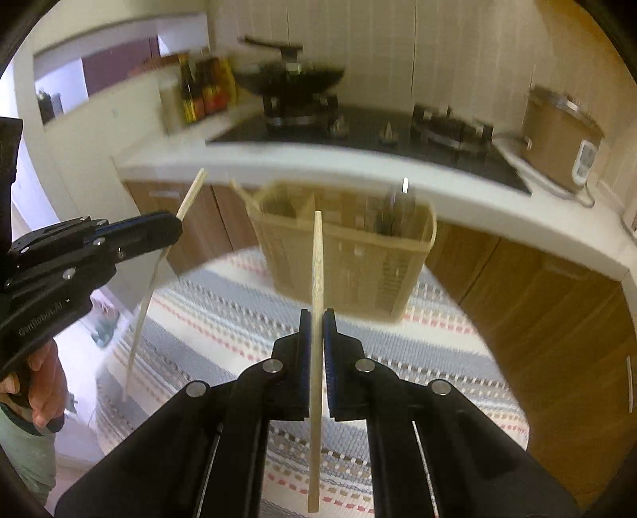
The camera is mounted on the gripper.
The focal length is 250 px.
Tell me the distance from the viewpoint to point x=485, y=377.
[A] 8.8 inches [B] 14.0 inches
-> [A] 8.8 inches
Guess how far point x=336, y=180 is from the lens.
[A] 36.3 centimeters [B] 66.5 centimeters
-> [A] 36.3 centimeters
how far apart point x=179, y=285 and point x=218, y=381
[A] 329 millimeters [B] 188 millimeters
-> [B] 188 millimeters
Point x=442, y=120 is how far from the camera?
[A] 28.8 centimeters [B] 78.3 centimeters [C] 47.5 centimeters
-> [C] 47.5 centimeters
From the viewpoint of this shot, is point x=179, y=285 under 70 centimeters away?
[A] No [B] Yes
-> [B] Yes
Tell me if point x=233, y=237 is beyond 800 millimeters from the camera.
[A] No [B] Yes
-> [A] No
